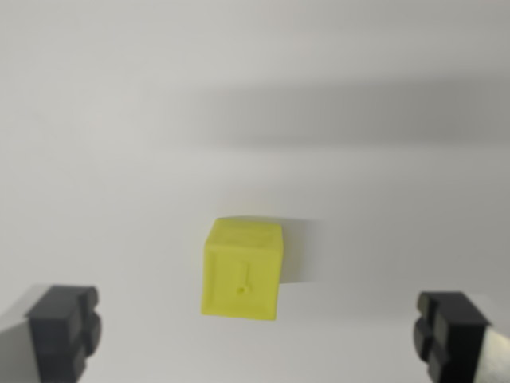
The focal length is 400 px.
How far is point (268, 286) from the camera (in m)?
0.28
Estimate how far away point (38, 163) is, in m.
0.32
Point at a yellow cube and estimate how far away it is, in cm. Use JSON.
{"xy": [241, 270], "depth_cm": 27.9}
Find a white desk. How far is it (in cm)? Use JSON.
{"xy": [119, 120], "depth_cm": 30.4}
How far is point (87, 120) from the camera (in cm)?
30.5
